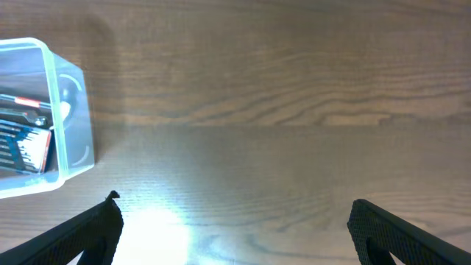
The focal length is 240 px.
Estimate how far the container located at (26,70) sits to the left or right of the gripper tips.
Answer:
32.7 centimeters left.
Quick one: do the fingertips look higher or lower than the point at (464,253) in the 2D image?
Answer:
Higher.
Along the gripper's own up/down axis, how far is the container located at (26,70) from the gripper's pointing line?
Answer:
0.4 centimeters up.
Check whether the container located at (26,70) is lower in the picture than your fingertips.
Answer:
No.
